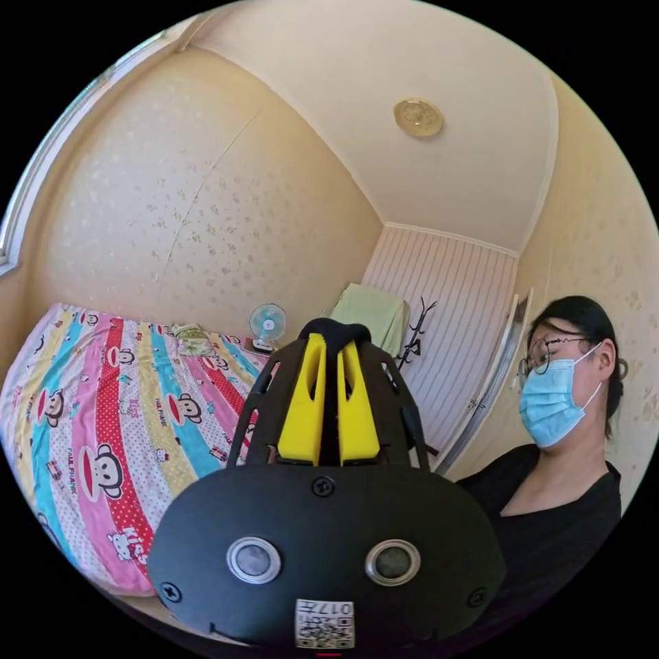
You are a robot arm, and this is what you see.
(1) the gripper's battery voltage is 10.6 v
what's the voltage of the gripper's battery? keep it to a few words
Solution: 10.6 v
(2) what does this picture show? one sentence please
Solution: a fisheye view of a bedroom with a black and yellow gripper in front, a colourful cartoon monkey bedspread on the left and a person in a face mask on the right.
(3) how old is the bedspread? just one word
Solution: unknown
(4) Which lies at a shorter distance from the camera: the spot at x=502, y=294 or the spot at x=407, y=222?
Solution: spot at x=502, y=294
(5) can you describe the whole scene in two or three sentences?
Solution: it's a room with pale patterned wallpaper and a white ceiling, seen through a round fisheye lens. a bright striped bedspread covers the bed on the left, while a person with glasses and a blue mask is on the right. a black gripper with yellow jaws fills the lower middle.
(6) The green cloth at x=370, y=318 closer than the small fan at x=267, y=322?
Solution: no
